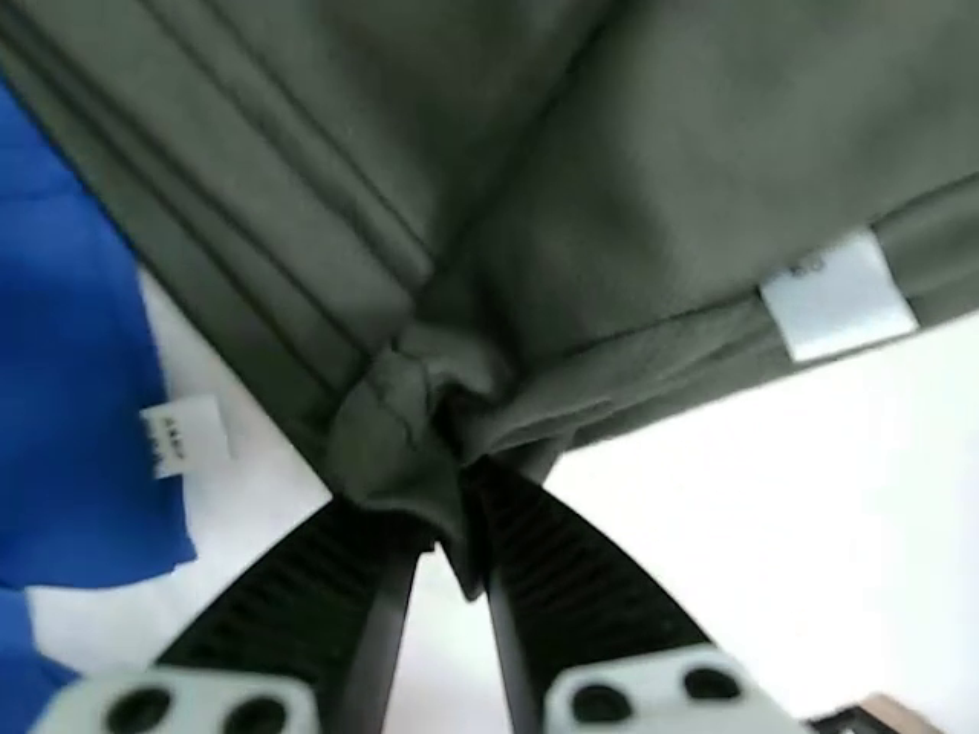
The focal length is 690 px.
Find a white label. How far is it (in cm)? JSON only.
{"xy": [834, 305], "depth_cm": 11.6}
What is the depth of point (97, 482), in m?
0.127
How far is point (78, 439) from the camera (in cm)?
12.2
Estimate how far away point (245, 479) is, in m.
0.135
